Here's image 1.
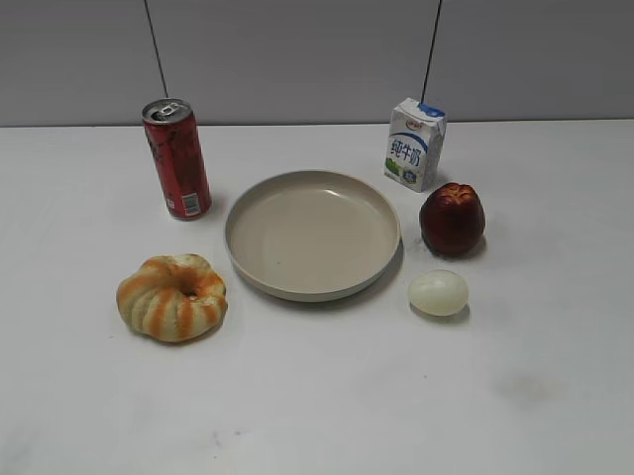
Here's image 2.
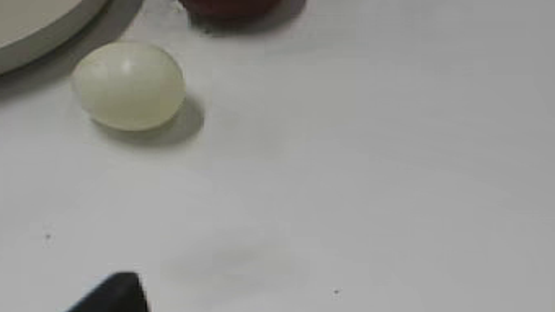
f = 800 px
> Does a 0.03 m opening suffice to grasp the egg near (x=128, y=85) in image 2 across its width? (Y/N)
N
